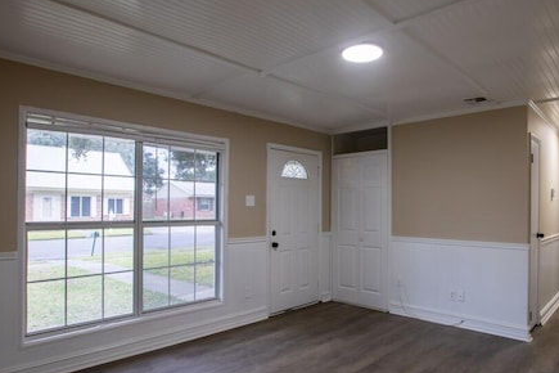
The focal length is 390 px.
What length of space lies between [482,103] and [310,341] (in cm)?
307

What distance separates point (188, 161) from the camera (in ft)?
13.7

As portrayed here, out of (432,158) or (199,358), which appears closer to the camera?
(199,358)

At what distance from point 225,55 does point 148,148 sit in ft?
4.40

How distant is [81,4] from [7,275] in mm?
2043

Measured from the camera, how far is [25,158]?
10.2ft

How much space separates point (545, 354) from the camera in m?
3.42

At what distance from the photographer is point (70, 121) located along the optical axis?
3.33m

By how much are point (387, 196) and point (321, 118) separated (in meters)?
1.32

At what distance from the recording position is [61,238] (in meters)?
3.30

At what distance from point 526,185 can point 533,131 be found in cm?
70

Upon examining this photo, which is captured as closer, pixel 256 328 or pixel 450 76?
pixel 450 76

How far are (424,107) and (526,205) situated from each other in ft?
4.86

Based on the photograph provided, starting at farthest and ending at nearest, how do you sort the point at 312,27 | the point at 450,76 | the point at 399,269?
the point at 399,269, the point at 450,76, the point at 312,27

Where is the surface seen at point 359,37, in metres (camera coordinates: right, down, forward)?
(0.53, -0.98, 2.61)

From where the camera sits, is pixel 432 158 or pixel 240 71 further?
pixel 432 158

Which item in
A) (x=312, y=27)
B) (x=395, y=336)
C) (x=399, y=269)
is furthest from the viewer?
(x=399, y=269)

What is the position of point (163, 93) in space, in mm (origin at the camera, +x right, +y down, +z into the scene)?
(-1123, -903, 3918)

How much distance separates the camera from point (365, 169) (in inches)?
209

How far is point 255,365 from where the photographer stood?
328 centimetres

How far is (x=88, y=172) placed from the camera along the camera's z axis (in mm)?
3467

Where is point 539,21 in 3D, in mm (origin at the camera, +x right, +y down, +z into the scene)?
(1562, -987, 2319)

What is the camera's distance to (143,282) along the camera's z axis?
3757 millimetres
